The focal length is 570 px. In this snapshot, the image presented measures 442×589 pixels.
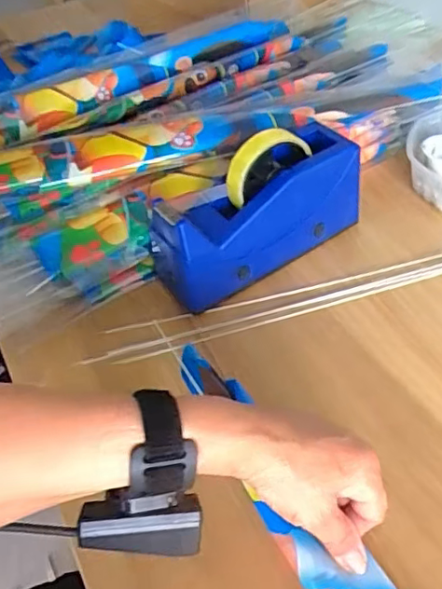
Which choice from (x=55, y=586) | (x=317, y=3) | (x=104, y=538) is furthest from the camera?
(x=317, y=3)

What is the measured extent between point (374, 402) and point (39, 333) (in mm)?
293

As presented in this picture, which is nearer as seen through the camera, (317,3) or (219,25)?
(219,25)

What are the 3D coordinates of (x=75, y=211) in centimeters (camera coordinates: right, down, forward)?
(-13.7, -8.0, 55.3)

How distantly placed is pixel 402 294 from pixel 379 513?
0.22 m

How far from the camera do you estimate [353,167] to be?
0.53 m

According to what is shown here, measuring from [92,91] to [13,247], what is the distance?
278 millimetres

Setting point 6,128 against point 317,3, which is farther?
point 317,3

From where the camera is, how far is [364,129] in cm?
61.2

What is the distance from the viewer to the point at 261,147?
48.6 centimetres

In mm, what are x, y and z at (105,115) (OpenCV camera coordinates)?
(-137, -215, 690)

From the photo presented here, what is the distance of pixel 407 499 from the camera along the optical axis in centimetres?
37.7

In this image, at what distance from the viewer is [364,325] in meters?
0.49

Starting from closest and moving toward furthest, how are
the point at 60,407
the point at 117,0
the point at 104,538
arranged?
the point at 60,407, the point at 104,538, the point at 117,0

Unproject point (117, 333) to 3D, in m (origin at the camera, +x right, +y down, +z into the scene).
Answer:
(-0.090, 0.034, 0.515)

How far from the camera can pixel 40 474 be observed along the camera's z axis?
292mm

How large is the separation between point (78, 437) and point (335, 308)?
282 millimetres

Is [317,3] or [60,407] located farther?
[317,3]

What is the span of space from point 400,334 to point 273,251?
13.6 centimetres

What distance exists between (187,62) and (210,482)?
0.59 meters

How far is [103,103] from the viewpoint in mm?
702

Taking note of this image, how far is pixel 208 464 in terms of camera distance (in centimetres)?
32.0

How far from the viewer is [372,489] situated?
336 millimetres
